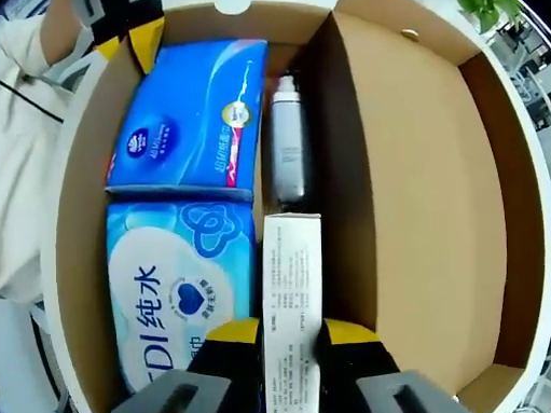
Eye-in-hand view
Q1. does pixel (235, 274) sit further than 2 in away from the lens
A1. yes

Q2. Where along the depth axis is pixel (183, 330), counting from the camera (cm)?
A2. 9.8 cm

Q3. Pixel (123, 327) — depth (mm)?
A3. 96 mm

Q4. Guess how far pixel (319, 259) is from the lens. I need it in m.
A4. 0.102 m

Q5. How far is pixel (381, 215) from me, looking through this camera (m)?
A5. 0.091 m

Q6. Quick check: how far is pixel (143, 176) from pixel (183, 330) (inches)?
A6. 3.5 in

